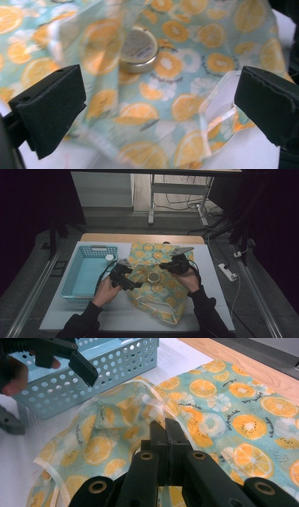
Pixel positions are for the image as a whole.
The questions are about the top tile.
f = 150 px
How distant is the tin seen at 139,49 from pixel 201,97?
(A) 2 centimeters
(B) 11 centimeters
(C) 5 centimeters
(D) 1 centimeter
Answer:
(B) 11 centimeters
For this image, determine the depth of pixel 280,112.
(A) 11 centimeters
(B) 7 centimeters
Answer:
(B) 7 centimeters
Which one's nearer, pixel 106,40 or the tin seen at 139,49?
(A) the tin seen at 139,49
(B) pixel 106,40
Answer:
(B) pixel 106,40
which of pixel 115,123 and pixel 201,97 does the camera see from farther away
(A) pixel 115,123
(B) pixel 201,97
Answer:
(B) pixel 201,97
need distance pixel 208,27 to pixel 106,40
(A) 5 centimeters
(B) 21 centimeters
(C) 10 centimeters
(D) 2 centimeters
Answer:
(B) 21 centimeters
